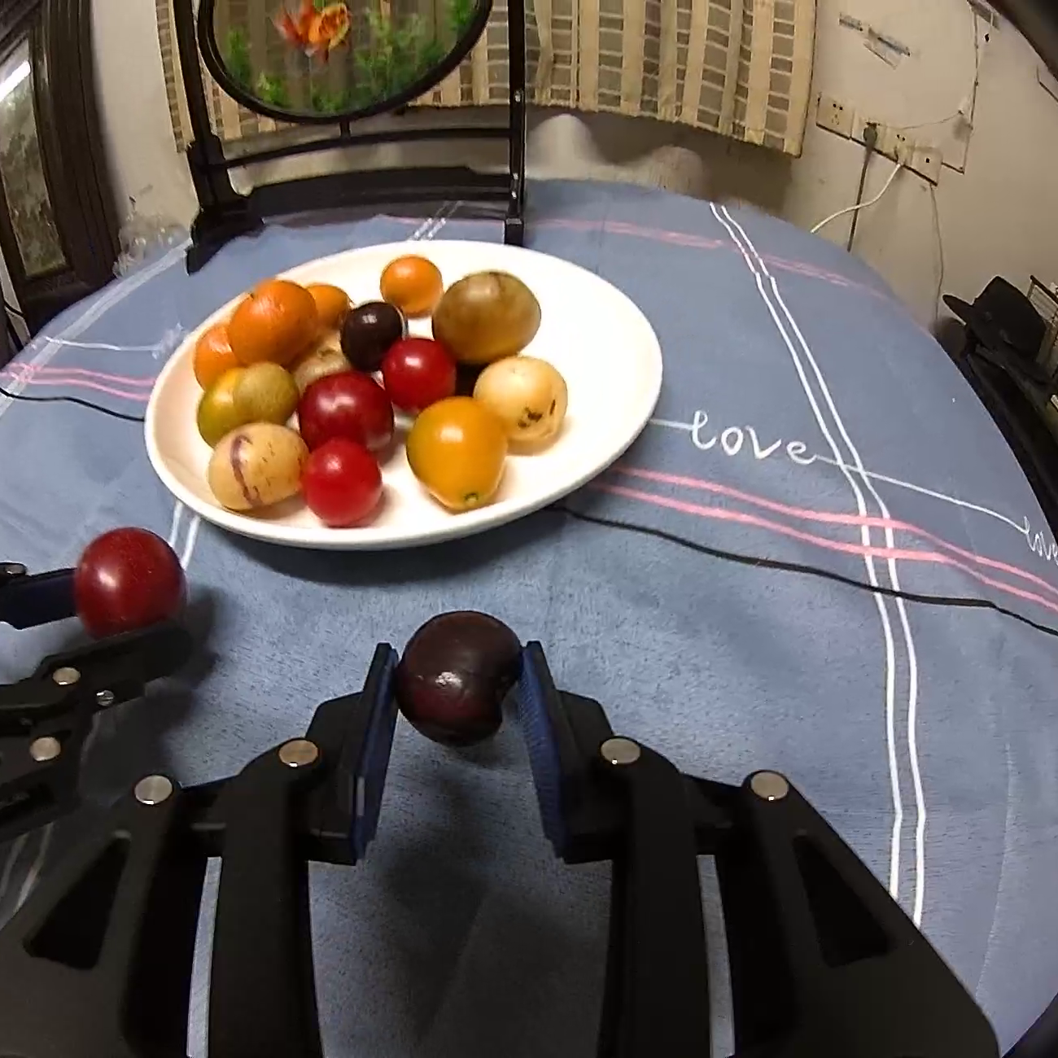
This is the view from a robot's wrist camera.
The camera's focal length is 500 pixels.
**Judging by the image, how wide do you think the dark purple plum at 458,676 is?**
About 2.6 cm, judging by the image.

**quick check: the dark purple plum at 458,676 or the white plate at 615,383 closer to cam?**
I'd say the dark purple plum.

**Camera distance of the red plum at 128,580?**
Somewhere near 12.8 cm.

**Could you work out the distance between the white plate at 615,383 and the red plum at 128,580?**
Looks like 21.2 cm.

